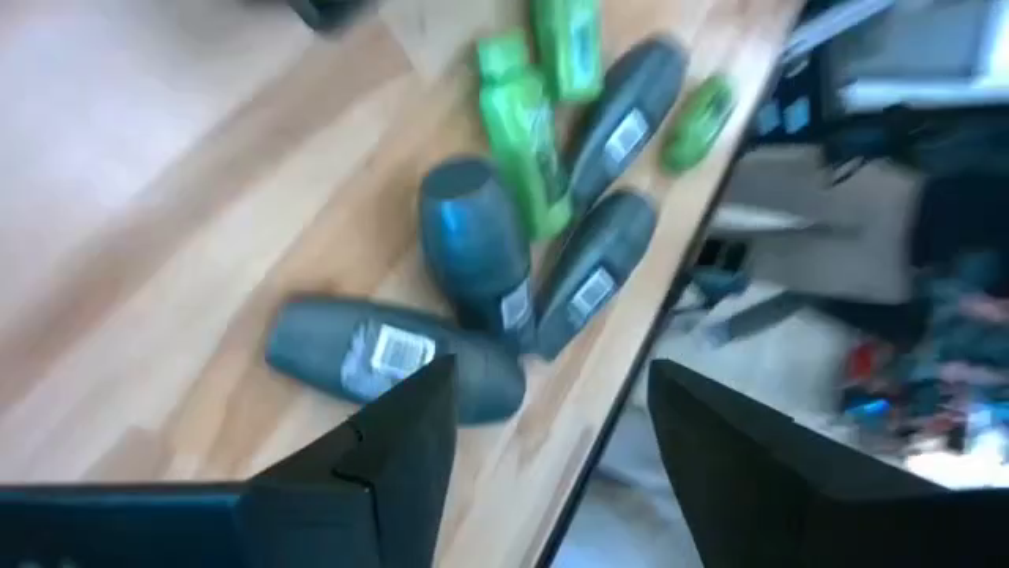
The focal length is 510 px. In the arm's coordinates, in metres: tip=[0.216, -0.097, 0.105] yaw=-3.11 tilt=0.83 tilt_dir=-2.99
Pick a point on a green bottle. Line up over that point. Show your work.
Green bottle: pixel (516, 111)
Going straight down, the gripper lands at: (292, 283)
Error right in the picture ~ 0.101 m
Error up in the picture ~ 0.065 m
Picture right, in the arm's axes = (cos(yaw), sin(yaw)) = (cos(-3.11), sin(-3.11)) = (-1.000, -0.032)
Picture up, in the arm's axes = (-sin(yaw), cos(yaw)) = (0.032, -1.000)
Move = error right * picture right + error up * picture up = 0.101 * (-1.000, -0.032) + 0.065 * (0.032, -1.000) = (-0.099, -0.068) m
Target = tip + move = (0.216, -0.097) + (-0.099, -0.068) = (0.117, -0.165) m
Distance to move = sqrt((-0.099)**2 + (-0.068)**2) = 0.120 m
Lined up before the move (within 0.02 m)? 0.120 >= 0.02, so no
